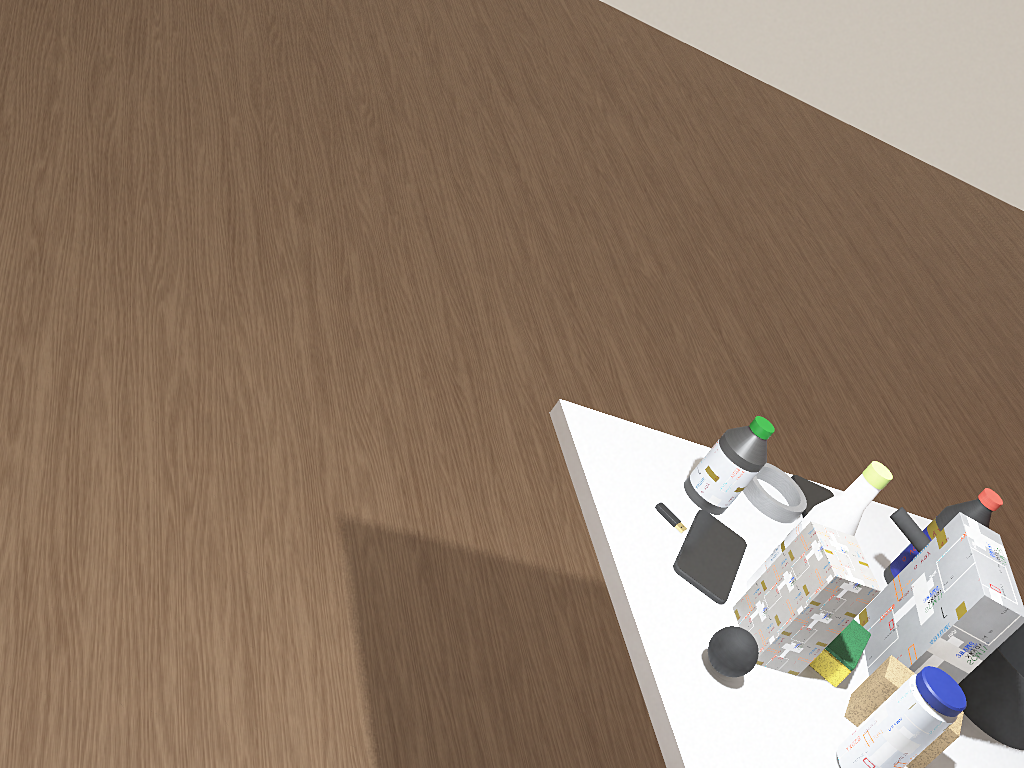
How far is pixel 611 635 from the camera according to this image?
2635 mm

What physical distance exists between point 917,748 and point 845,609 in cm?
16.8

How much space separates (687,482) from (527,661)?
76.4cm

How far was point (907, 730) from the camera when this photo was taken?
1465 mm

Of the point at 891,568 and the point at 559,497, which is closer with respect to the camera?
the point at 891,568

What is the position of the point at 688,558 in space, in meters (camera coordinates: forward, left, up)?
(1.672, -0.216, -0.214)

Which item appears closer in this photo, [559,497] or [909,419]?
[559,497]

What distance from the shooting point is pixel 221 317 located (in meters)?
2.749

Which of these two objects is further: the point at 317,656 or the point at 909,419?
the point at 909,419

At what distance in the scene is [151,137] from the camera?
123.45 inches

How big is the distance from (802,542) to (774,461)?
79.06 inches

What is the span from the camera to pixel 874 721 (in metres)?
1.498

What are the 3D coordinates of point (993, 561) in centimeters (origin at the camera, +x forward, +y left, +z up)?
(164.3, -58.0, -21.4)

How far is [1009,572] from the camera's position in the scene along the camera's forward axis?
1643mm

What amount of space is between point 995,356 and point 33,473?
4003 mm

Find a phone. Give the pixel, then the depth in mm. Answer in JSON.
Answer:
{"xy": [710, 557], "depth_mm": 1700}

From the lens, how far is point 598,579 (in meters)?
2.751

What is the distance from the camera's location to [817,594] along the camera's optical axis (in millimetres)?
1529
